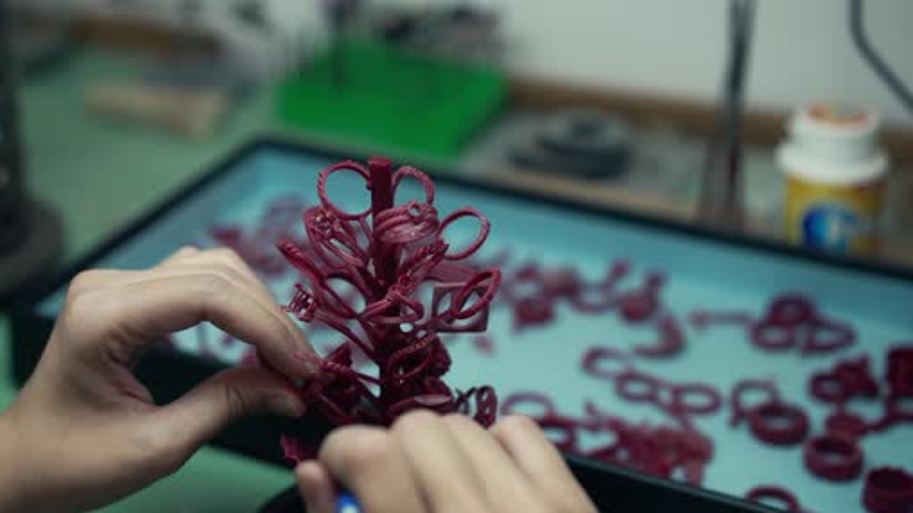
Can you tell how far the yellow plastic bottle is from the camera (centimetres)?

79.0cm

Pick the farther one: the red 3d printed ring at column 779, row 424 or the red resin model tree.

the red 3d printed ring

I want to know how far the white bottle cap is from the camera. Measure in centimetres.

79.1cm

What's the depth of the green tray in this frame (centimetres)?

97.2cm

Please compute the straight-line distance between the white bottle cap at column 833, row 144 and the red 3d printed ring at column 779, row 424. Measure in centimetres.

15.0cm

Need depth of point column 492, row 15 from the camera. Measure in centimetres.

96.8cm

